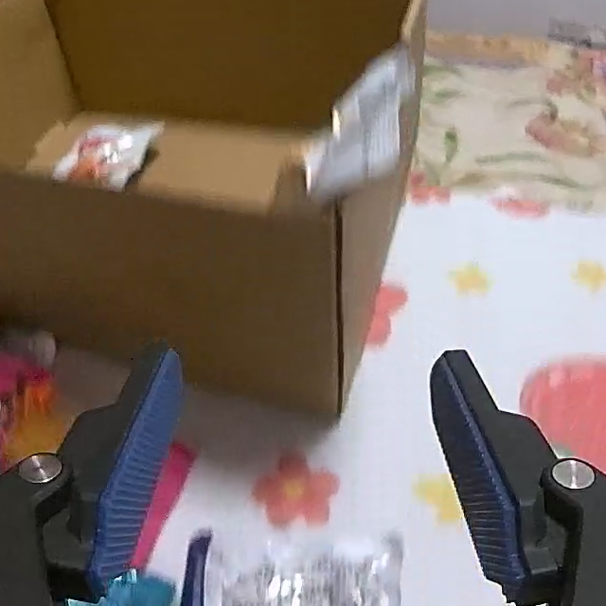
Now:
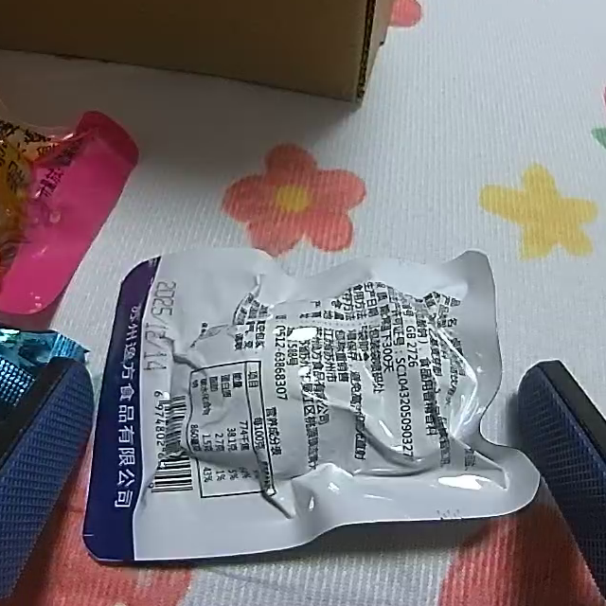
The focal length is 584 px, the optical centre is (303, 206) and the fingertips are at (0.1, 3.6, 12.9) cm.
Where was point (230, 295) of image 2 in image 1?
[254, 558]
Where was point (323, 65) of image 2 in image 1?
[314, 399]
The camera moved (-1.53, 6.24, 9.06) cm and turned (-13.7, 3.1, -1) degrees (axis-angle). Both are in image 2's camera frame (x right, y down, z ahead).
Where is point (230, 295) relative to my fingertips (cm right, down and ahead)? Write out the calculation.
In image 1: (254, 558)
Lens distortion: too large to triangulate
Depth: about 11.7 cm
Right of the camera = (x - centre x) * depth / focal length = (230 - 303) * 11.7 / 584 = -1.5 cm
Down from the camera = (y - centre y) * depth / focal length = (295 - 206) * 11.7 / 584 = 1.8 cm
Offset = (right, down, depth) - fingertips = (-1.5, 1.8, 11.7) - (0.1, 3.6, 12.9) = (-1.6, -1.8, -1.2) cm
Between the fingers? no
